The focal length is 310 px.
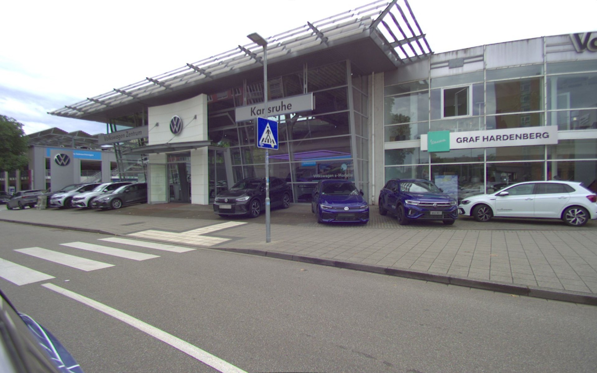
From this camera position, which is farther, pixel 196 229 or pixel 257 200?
pixel 257 200

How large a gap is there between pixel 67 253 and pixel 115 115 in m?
20.0

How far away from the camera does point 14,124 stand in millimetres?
40976

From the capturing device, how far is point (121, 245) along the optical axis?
851 centimetres

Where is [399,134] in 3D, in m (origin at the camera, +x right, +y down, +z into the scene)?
(5.39, -2.53, 15.78)

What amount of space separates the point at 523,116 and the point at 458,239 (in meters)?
9.28

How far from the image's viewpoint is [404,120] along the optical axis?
51.7 ft

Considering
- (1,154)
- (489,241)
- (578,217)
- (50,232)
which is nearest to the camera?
(489,241)

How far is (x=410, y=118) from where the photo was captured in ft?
51.6

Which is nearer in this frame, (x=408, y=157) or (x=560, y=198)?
(x=560, y=198)

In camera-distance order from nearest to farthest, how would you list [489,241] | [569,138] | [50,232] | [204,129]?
1. [489,241]
2. [50,232]
3. [569,138]
4. [204,129]

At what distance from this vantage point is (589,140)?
12.9m

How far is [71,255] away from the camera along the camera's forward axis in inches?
285

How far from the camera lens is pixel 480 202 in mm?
11170

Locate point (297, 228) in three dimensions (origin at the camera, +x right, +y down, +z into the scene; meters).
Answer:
(0.11, 1.36, 10.15)

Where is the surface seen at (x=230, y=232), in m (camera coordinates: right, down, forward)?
(-2.02, 1.45, 9.94)

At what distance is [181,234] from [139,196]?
41.2 feet

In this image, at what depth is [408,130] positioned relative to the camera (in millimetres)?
17972

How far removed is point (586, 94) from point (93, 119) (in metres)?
32.9

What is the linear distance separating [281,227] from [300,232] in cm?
122

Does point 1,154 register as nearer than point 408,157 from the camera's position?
No

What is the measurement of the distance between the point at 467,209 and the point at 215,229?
911 cm

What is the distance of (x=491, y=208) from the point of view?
11.0m
